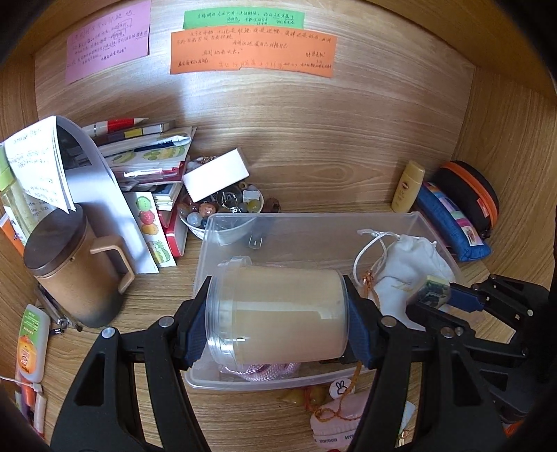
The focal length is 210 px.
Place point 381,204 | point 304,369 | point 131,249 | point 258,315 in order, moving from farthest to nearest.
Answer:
point 381,204 > point 131,249 > point 304,369 > point 258,315

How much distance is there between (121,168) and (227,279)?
15.3 cm

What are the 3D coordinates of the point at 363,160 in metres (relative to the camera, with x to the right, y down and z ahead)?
(0.141, -0.107, 0.325)

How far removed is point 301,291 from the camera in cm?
9.6

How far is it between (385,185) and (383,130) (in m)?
0.11

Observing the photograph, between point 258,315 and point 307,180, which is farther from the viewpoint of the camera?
point 307,180

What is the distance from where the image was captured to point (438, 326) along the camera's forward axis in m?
0.10

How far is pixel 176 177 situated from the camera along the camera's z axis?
7.49 inches

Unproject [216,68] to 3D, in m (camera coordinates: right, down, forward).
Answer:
(-0.075, -0.191, 0.201)

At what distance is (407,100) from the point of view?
258 mm

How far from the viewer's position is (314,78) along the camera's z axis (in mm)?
230

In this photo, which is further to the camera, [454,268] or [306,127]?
[306,127]

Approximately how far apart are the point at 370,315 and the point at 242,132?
263 mm

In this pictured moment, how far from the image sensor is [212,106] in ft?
0.77

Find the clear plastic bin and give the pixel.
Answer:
(313, 226)

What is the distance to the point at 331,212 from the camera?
353 mm

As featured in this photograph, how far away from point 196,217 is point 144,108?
168 millimetres

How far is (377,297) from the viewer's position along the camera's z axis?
0.538ft
